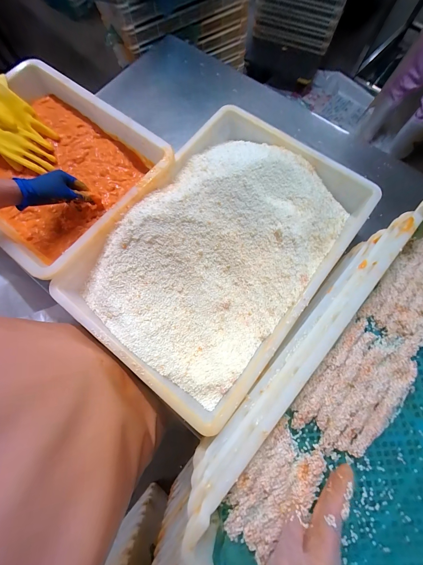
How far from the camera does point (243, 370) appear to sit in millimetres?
412

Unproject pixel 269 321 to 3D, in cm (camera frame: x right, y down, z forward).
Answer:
(11.5, 7.8, 44.3)

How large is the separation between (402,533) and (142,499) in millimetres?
1192

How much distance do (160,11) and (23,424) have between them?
4.381 ft

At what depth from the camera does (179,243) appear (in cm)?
46.4

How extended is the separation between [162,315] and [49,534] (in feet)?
1.023

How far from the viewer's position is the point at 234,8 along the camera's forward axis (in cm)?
89.6

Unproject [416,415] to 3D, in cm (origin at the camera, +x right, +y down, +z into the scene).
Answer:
(27.9, 18.1, 30.0)

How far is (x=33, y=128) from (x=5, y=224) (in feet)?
0.865

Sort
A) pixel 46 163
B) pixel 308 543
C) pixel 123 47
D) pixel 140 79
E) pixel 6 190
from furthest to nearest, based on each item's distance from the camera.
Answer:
pixel 123 47 → pixel 140 79 → pixel 46 163 → pixel 6 190 → pixel 308 543

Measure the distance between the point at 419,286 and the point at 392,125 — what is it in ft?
6.027

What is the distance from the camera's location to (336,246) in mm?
448

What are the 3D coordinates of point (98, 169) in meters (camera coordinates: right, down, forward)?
(-0.286, -0.285, 0.558)

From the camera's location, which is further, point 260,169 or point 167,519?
point 167,519

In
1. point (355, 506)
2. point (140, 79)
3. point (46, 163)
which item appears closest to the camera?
point (355, 506)

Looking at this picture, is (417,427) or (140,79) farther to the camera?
(140,79)

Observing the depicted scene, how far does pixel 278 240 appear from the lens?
462mm

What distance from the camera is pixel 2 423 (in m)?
0.174

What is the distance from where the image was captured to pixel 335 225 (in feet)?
1.571

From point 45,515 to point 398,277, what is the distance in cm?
49.0

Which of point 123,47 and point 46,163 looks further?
point 123,47

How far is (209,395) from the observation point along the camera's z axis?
16.66 inches

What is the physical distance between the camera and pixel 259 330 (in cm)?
44.8
